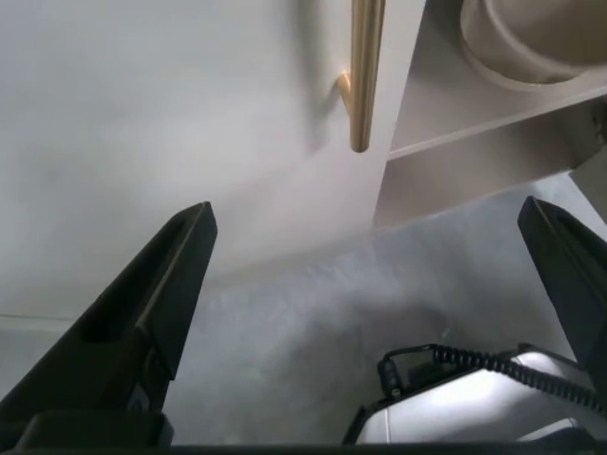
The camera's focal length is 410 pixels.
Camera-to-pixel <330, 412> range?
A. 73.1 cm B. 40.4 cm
A. 73.1 cm

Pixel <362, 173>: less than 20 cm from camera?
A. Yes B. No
B. No

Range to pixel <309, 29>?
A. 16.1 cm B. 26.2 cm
A. 16.1 cm

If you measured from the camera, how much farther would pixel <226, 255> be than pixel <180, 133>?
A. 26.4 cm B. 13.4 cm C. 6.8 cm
A. 26.4 cm

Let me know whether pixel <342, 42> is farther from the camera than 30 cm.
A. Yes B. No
B. No

